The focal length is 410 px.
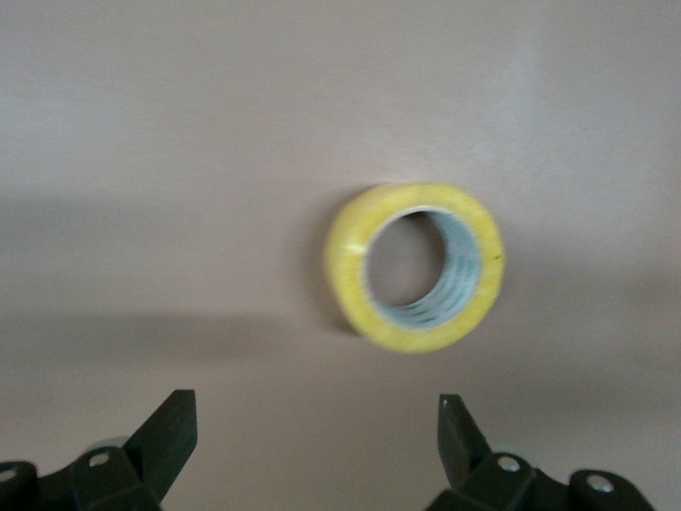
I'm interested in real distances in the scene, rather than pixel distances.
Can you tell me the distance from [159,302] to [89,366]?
6.6 cm

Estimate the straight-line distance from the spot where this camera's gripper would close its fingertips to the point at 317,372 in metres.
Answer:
0.150

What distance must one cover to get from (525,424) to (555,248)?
0.501ft

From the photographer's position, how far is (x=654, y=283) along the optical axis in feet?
1.141

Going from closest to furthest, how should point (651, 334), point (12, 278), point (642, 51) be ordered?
point (12, 278)
point (642, 51)
point (651, 334)

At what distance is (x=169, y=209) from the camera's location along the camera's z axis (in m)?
0.272

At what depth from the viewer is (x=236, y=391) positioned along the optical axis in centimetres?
30.4

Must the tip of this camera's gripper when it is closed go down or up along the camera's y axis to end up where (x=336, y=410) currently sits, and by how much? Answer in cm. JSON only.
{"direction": "down", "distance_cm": 5.5}

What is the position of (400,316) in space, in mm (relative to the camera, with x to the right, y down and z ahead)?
(39, 39, 283)

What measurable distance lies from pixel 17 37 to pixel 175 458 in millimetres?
260

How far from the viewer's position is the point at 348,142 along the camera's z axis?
0.283 m

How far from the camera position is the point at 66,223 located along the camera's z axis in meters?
0.263

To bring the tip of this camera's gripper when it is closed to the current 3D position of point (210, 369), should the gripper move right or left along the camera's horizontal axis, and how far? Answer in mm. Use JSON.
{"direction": "left", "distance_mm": 86}

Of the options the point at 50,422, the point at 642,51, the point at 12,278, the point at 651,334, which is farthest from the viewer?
the point at 651,334

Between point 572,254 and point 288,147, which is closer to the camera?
point 288,147

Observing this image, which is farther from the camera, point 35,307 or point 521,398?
point 521,398

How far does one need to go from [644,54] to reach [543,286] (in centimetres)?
18.9

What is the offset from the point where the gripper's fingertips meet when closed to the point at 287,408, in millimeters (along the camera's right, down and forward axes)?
(-32, 51, 149)

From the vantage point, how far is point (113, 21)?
246 millimetres

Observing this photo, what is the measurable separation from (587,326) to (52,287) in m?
0.406

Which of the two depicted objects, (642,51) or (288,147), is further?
(642,51)

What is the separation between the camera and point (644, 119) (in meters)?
0.318

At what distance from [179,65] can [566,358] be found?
36.8 centimetres

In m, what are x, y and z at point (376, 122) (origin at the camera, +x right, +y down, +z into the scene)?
(0.022, -0.095, 0.284)

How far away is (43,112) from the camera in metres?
0.249

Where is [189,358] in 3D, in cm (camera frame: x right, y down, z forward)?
(-11.0, 7.0, 29.4)

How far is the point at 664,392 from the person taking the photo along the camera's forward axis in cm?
37.1
